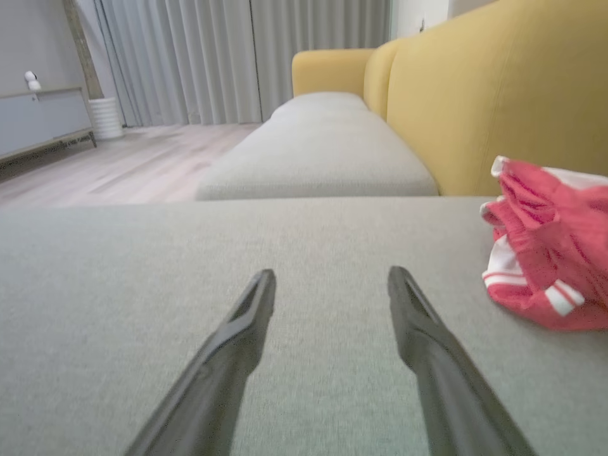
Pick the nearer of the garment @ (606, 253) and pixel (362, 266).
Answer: Pretty sure it's the garment @ (606, 253).
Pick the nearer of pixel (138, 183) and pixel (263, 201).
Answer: Pretty sure it's pixel (263, 201).
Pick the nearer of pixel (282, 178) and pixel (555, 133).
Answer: Pretty sure it's pixel (555, 133).
